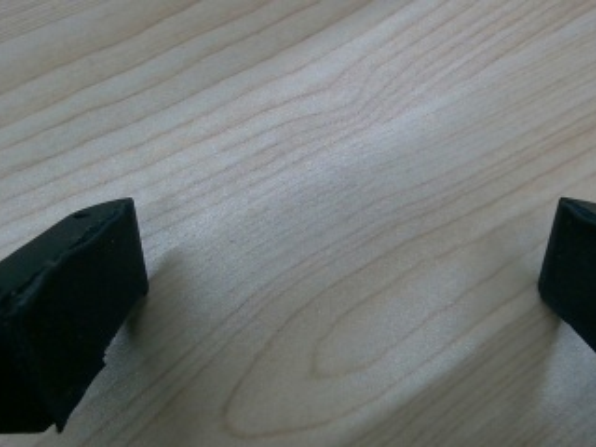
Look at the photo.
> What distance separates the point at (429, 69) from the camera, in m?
Maybe 0.123 m.
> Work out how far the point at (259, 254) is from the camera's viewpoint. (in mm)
Depth: 103 mm.
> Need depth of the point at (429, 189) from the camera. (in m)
Around 0.108 m.
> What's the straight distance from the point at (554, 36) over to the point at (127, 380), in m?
That's roughly 0.159 m.
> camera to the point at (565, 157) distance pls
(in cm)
11.0 cm or so.
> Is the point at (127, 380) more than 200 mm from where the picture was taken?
nope
